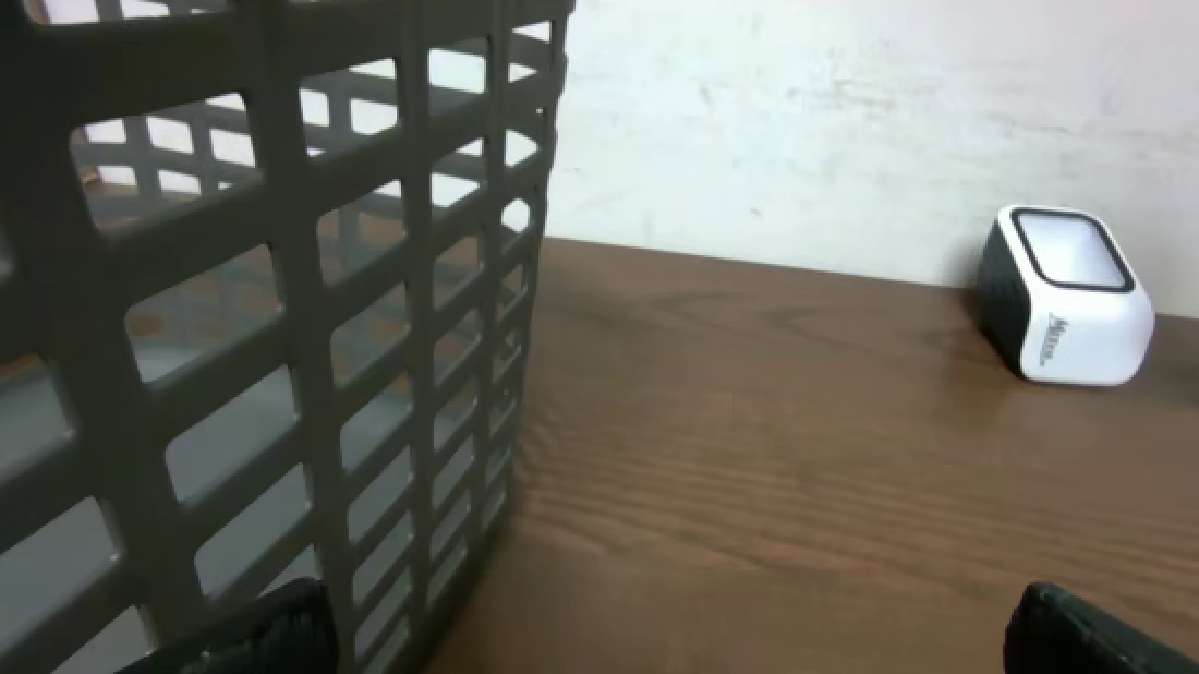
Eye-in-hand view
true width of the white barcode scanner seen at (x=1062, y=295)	117 mm
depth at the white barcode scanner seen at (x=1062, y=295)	455 mm
